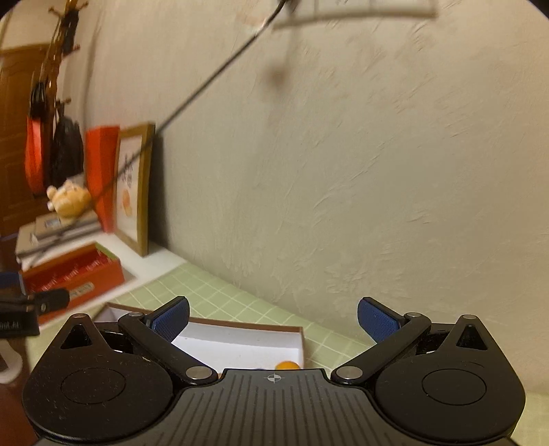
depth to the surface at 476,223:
24.5 cm
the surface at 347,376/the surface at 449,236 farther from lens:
The surface at 449,236
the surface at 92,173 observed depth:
73.2 cm
